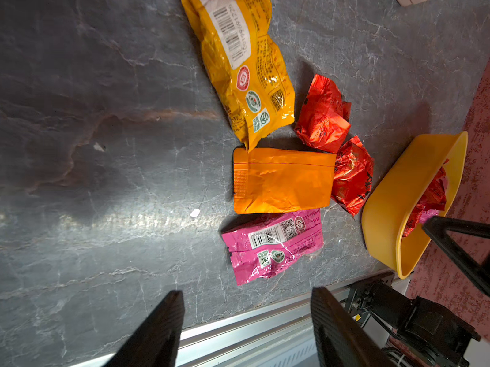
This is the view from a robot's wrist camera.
You're looking through the wrist camera. How would you move to aim straight at the yellow barcode packet at (241, 54)? [m] Tell me briefly. -> 0.004 metres to the left and 0.097 metres up, then it's aligned.
How far is the pink printed packet at (267, 243) displaced sideways from the gripper fingers? [m] Tell me briefly. -> 0.019 metres to the right, more or less.
How far in front of the end effector tip, along its axis, is the pink printed packet at (267, 243)? [m] Tell me briefly. -> Roughly 0.087 metres ahead of the tips.
